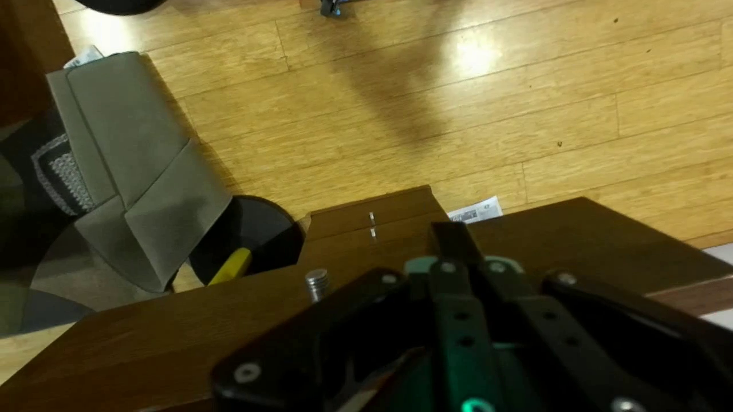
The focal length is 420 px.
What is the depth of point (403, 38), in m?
1.146
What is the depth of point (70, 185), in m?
1.158
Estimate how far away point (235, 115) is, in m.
1.190
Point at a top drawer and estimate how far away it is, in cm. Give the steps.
Position in the image: (408, 203)
Endpoints: (310, 225), (434, 198)
Size in pixels = sqrt((434 - 310)^2 + (225 - 198)^2) = 127 px
Physical size ≈ 34.6 cm
Depth = focal length * physical size / size in pixels = 420 * 34.6 / 127 = 114.4 cm
